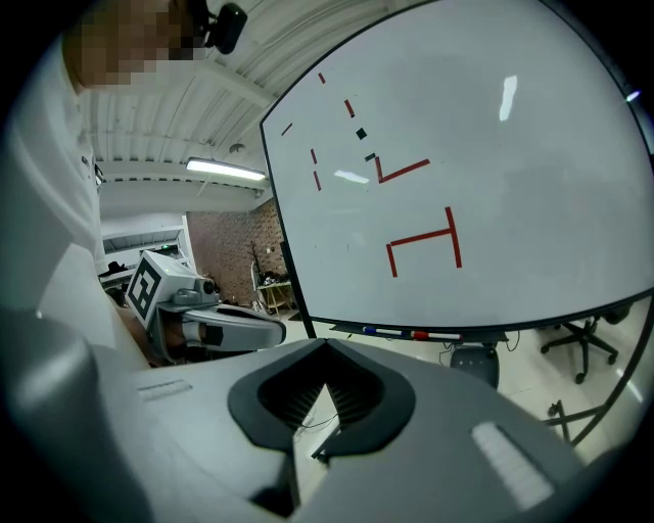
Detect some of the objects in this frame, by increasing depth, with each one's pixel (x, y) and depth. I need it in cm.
- fluorescent ceiling light: [352, 177], 36.2 cm
- fluorescent ceiling light: [202, 165], 148.4 cm
- wooden table: [269, 290], 301.7 cm

